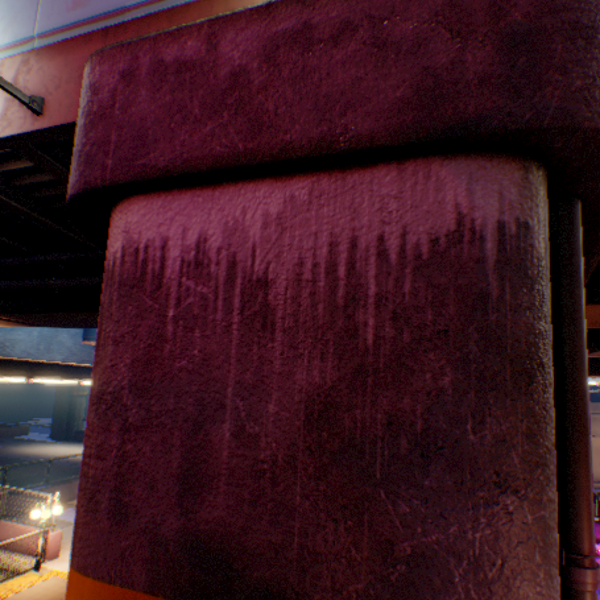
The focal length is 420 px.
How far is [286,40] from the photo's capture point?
10.2 feet

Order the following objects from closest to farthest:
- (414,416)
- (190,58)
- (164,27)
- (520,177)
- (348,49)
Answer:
(414,416) < (520,177) < (348,49) < (190,58) < (164,27)

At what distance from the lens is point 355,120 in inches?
110

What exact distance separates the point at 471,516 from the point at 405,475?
38 cm

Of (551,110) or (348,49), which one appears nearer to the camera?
(551,110)

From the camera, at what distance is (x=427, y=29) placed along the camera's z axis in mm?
2753

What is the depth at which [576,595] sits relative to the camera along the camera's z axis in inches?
90.7

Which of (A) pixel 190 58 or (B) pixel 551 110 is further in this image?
(A) pixel 190 58

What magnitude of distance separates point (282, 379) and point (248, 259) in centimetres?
86

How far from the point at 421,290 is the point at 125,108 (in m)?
2.76

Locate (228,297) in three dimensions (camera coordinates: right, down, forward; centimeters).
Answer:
(-49, -1, 291)

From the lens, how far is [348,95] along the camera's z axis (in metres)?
2.84

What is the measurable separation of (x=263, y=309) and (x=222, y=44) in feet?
6.74

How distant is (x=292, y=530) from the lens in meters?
2.42

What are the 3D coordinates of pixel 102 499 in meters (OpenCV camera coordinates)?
(-1.42, 1.43, 2.91)

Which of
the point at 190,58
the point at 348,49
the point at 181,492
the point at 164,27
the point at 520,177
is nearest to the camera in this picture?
the point at 520,177

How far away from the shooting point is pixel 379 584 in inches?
86.9

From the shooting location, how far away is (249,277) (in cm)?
289

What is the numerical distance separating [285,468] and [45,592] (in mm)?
14041

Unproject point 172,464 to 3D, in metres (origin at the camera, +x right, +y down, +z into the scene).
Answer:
(-0.87, 1.12, 2.77)

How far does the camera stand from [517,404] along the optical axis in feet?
7.37

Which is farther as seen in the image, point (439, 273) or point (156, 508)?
point (156, 508)

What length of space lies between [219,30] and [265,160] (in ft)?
3.93
